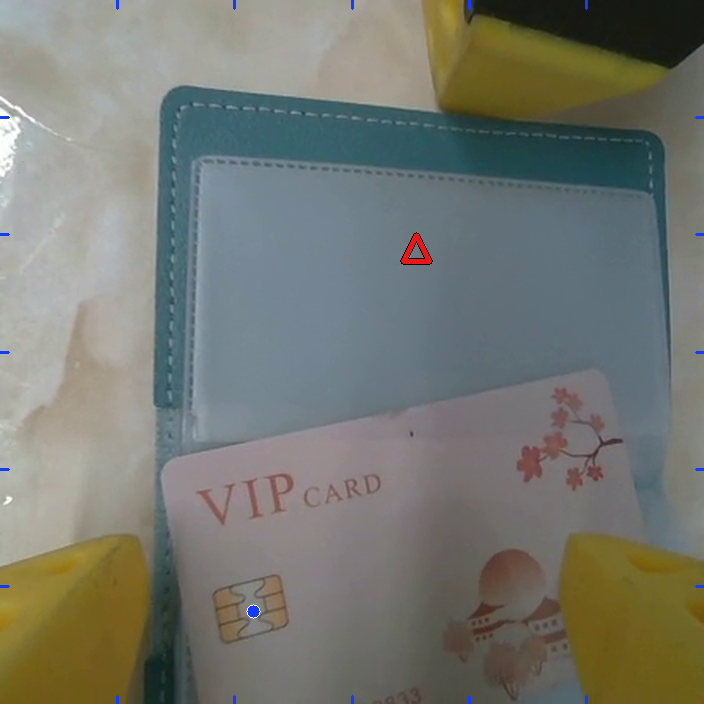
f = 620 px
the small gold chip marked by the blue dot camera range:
4.0 in
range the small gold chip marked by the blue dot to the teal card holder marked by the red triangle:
3.0 in
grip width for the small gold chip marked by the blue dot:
0.5 in
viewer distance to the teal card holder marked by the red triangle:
5.1 in
